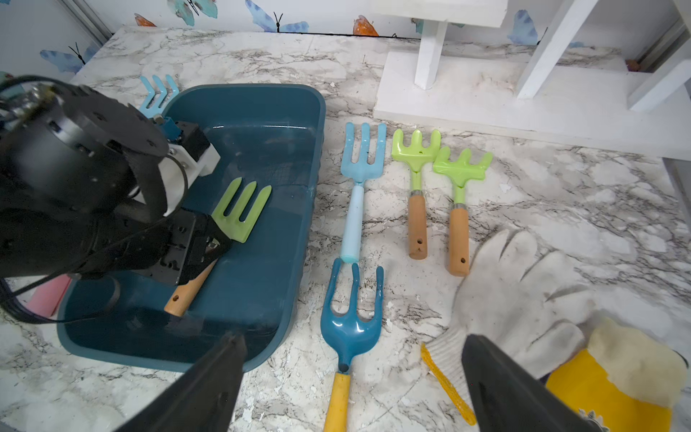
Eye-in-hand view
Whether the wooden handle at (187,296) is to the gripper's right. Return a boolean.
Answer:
false
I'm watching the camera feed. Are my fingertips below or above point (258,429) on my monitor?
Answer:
above
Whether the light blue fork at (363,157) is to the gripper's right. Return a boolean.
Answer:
true
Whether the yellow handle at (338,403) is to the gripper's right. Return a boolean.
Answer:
false
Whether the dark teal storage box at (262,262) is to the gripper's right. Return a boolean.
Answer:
false
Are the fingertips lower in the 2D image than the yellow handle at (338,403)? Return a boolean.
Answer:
false
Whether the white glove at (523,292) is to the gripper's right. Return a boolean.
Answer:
true
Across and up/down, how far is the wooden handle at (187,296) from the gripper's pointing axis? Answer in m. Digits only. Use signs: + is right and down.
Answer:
-0.195, 0.125
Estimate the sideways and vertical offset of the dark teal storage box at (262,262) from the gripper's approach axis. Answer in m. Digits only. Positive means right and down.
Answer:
-0.114, 0.108
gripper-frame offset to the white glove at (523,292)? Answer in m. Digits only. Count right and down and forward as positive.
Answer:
0.202, 0.111, 0.151
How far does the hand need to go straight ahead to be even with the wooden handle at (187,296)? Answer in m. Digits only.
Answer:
0.156
